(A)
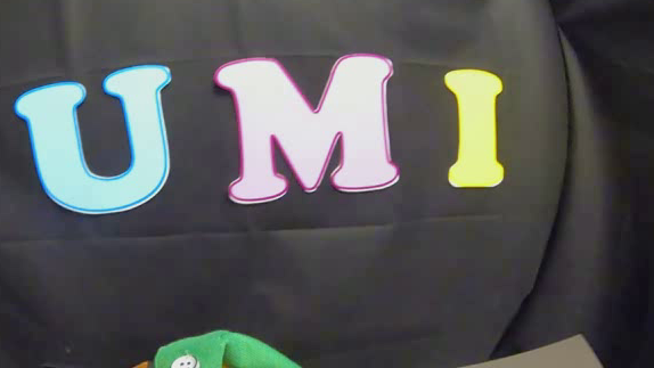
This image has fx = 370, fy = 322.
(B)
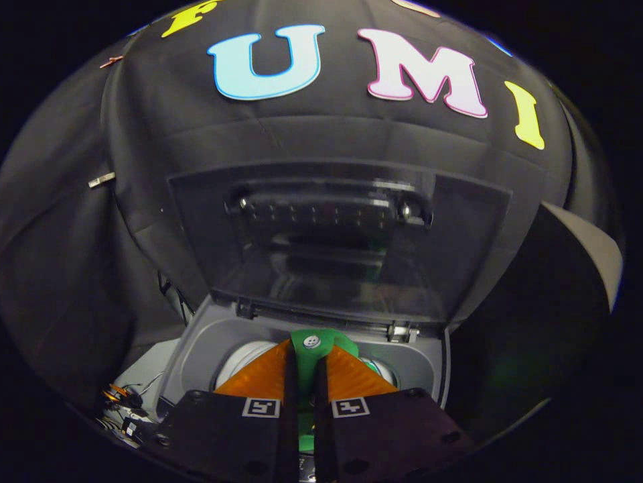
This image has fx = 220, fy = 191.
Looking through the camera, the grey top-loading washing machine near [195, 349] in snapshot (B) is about 0.207 meters away.
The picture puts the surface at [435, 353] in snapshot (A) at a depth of 0.963 meters.
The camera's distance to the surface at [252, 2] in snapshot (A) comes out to 0.630 meters.
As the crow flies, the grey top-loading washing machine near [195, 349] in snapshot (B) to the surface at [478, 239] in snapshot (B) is 0.350 meters.
